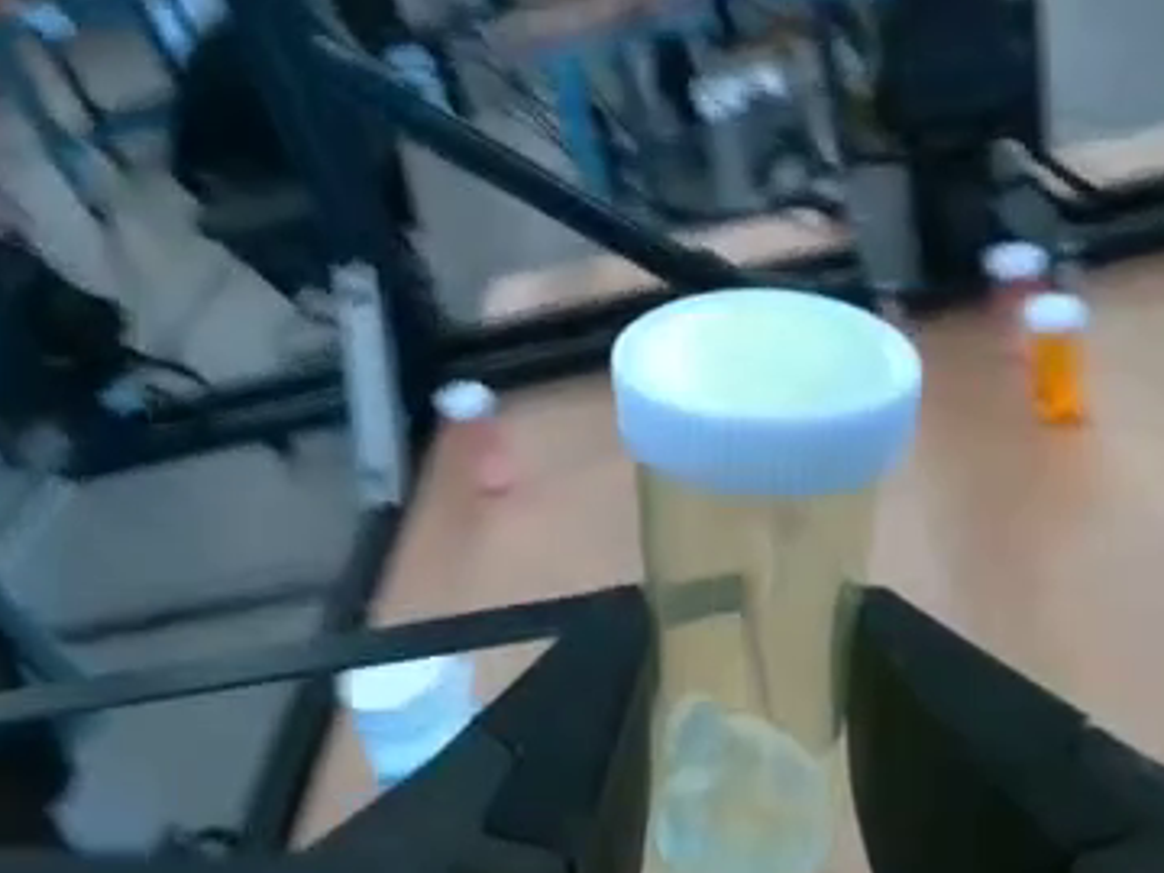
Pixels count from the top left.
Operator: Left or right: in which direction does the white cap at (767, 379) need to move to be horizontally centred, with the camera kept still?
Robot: left
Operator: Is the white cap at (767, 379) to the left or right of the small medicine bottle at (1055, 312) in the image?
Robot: left
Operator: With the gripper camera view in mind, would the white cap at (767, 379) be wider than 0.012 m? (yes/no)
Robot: yes
